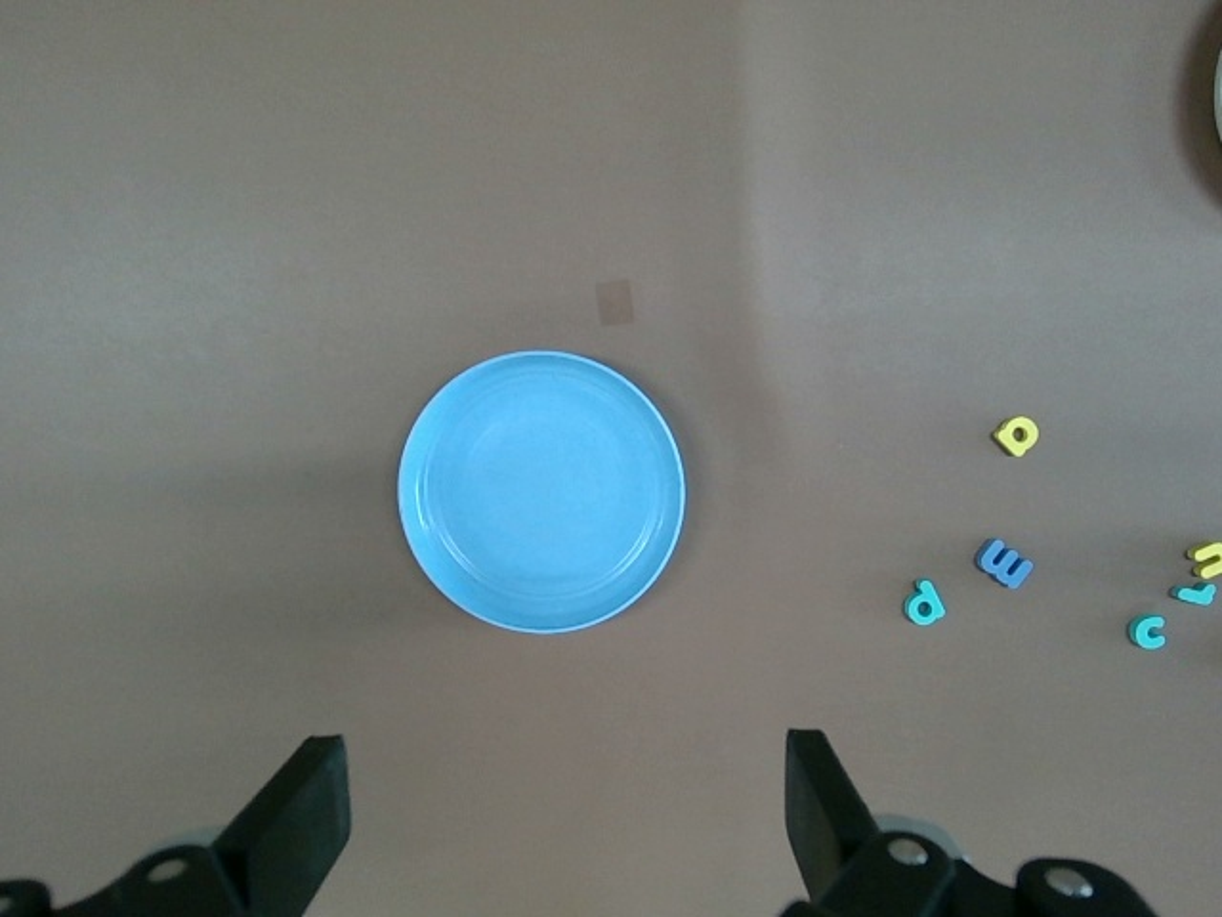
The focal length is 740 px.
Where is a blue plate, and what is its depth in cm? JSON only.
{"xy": [541, 469], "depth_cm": 53.0}
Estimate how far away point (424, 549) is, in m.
0.521
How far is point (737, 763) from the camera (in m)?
0.565
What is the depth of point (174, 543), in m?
0.543
